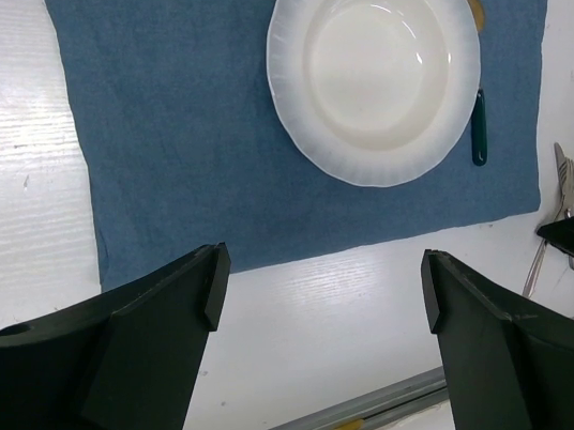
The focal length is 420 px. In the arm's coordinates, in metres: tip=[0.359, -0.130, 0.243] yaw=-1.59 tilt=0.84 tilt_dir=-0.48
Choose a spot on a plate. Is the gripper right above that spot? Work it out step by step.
Plate: pixel (374, 48)
Spot straight below the gripper: (213, 191)
Error right in the image ≈ 0.146 m
Error up in the image ≈ 0.126 m
Image right, in the arm's axes = (cos(yaw), sin(yaw)) = (cos(-1.59), sin(-1.59)) = (-0.019, -1.000)
Image up, in the arm's axes = (-sin(yaw), cos(yaw)) = (1.000, -0.019)
Move = error right * image right + error up * image up = 0.146 * (-0.019, -1.000) + 0.126 * (1.000, -0.019) = (0.123, -0.148) m
Goal = tip + move = (0.359, -0.130) + (0.123, -0.148) = (0.482, -0.278) m
Distance to move = sqrt(0.123^2 + (-0.148)^2) = 0.192 m
Lined up (within 0.02 m)? 0.192 >= 0.02, so no
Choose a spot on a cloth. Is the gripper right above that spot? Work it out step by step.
Cloth: pixel (195, 164)
Spot straight below the gripper: (213, 191)
Error right in the image ≈ -0.012 m
Error up in the image ≈ 0.024 m
Image right, in the arm's axes = (cos(yaw), sin(yaw)) = (cos(-1.59), sin(-1.59)) = (-0.019, -1.000)
Image up, in the arm's axes = (-sin(yaw), cos(yaw)) = (1.000, -0.019)
Move = error right * image right + error up * image up = -0.012 * (-0.019, -1.000) + 0.024 * (1.000, -0.019) = (0.024, 0.012) m
Goal = tip + move = (0.359, -0.130) + (0.024, 0.012) = (0.383, -0.118) m
Distance to move = sqrt(0.024^2 + 0.012^2) = 0.027 m
Lined up (within 0.02 m)? 0.027 >= 0.02, so no
